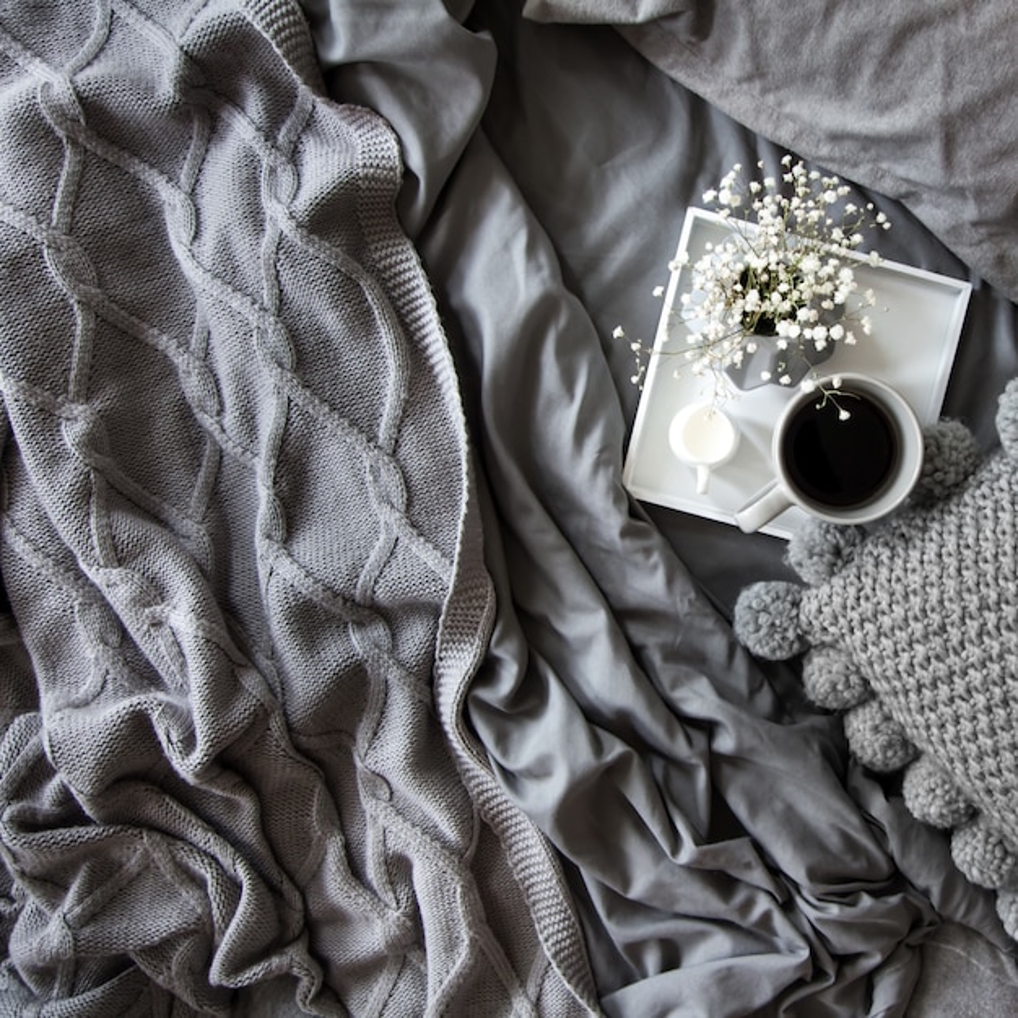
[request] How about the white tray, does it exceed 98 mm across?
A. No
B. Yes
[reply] B. Yes
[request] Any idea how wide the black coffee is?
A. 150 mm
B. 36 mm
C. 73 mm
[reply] C. 73 mm
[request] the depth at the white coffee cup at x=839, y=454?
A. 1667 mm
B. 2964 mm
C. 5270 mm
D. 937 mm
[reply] D. 937 mm
